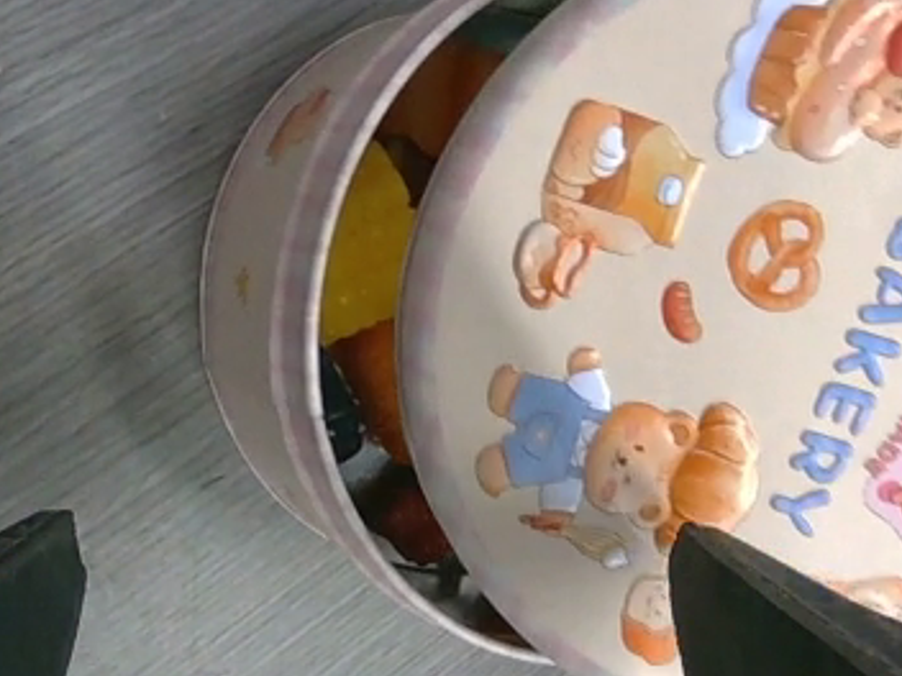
To close the sideways distance to the food near <680, 318>, should the arm shift right or left as seen by the wrist camera?
right
Of the gripper's right or left sides in the wrist camera view, which one has the tin lid near <772, 254>?
right
Which direction in the picture, left or right, would the tin lid near <772, 254> travel if it were pushed directly toward the gripper?
left
